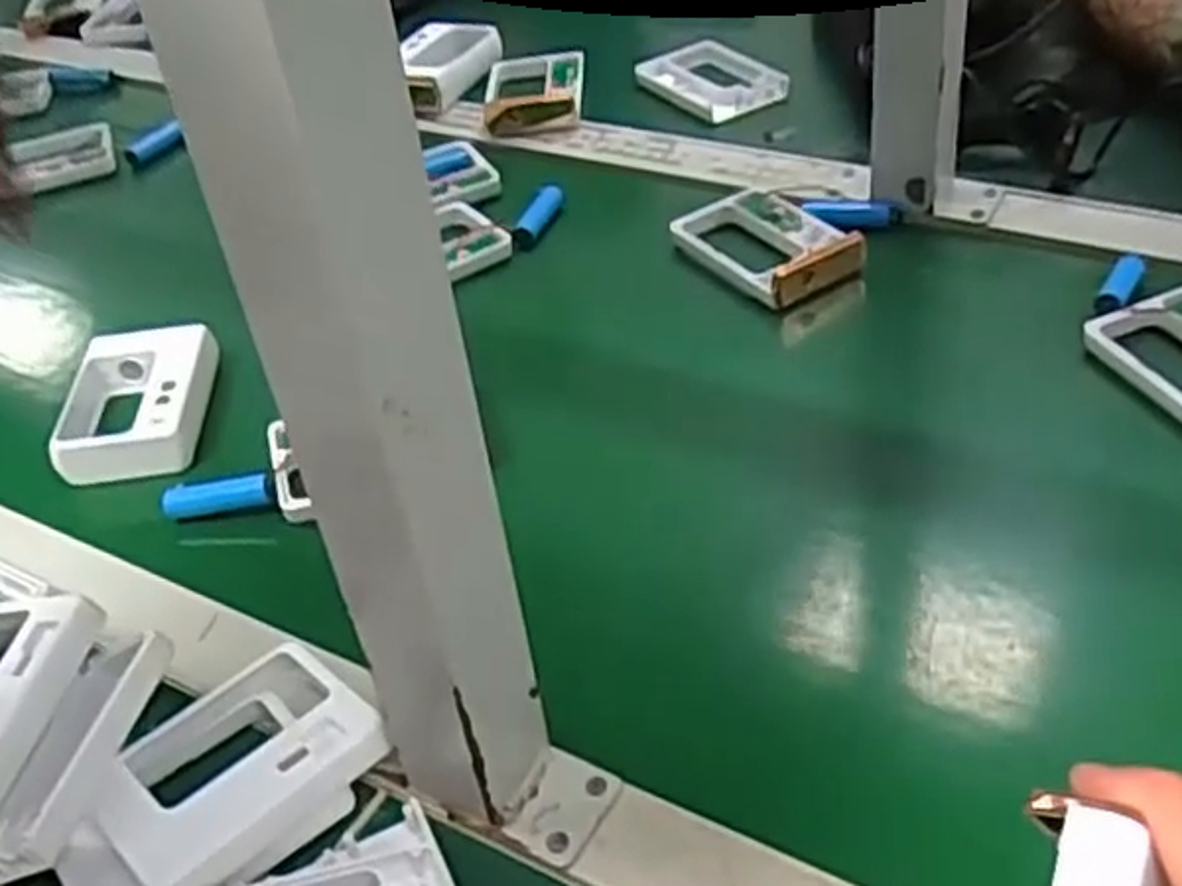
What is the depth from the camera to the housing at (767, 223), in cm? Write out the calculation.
Edge pixels: (690, 213), (840, 282)
True span across the view ≈ 9.3 cm
Span in the image = √((840 − 690)² + (282 − 213)²) = 165 px
Focal length ≈ 1240 px
Distance = focal length × true span ÷ span in the image = 1240 × 9.3 ÷ 165 = 69.9 cm
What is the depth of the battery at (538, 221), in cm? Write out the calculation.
Edge pixels: (560, 187), (518, 247)
True span across the view ≈ 4.4 cm
Span in the image = √((560 − 518)² + (247 − 187)²) = 73 px
Distance = focal length × true span ÷ span in the image = 1240 × 4.4 ÷ 73 = 74.7 cm
